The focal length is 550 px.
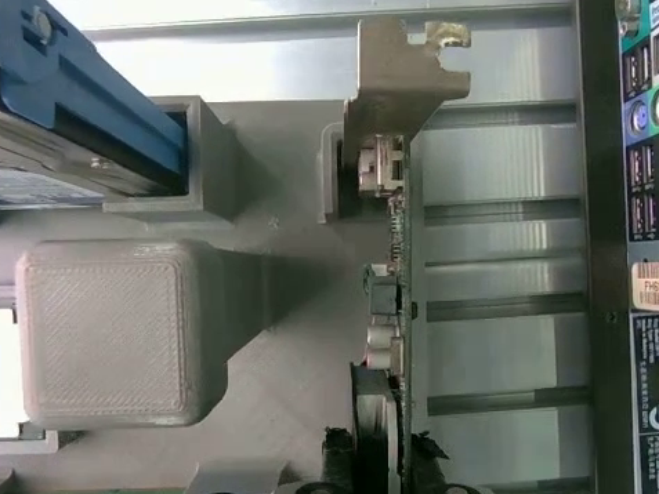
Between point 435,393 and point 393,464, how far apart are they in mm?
100

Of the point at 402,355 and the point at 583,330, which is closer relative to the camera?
the point at 402,355

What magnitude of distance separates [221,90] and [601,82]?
150 mm

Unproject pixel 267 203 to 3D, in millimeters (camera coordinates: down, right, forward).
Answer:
(-17, -25, 222)

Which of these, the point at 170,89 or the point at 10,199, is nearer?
the point at 10,199

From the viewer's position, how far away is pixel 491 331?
0.734 feet

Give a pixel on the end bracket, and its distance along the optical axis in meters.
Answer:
(397, 79), 0.112 meters

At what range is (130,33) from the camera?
23.2 centimetres

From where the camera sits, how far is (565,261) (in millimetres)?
223

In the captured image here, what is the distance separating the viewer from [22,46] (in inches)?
3.65

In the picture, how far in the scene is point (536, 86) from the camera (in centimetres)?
22.6

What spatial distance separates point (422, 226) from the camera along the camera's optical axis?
0.226 m

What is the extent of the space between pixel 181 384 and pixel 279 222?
0.145 m

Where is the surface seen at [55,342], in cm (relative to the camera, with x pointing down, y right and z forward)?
(1.4, -4.0, 8.1)

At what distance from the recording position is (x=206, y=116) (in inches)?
7.50

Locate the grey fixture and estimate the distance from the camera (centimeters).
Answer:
(259, 403), 22.0 centimeters

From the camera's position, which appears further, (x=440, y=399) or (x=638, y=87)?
(x=440, y=399)

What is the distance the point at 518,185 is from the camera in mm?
225

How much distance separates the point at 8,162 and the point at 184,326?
0.079 metres
